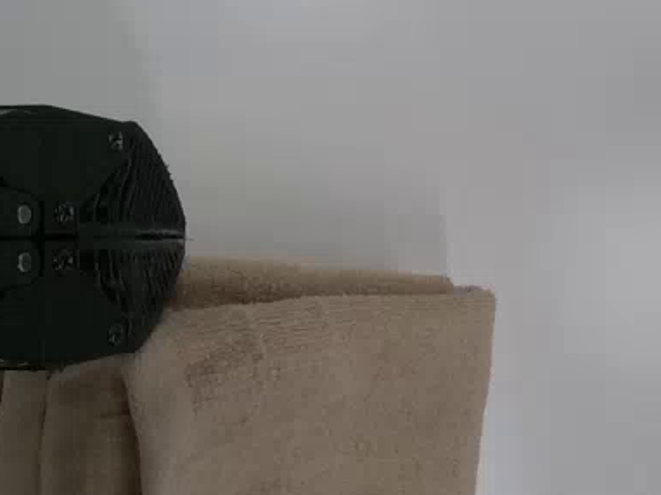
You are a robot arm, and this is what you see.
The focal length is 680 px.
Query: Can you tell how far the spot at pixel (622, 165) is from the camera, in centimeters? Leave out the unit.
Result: 46.6
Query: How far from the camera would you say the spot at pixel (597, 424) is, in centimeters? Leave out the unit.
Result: 46.6
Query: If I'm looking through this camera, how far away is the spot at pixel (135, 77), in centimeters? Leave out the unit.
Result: 24.0
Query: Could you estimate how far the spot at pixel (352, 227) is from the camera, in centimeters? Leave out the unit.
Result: 30.7
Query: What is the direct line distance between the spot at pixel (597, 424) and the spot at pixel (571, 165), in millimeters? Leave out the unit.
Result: 188
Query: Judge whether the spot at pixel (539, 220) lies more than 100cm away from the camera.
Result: no
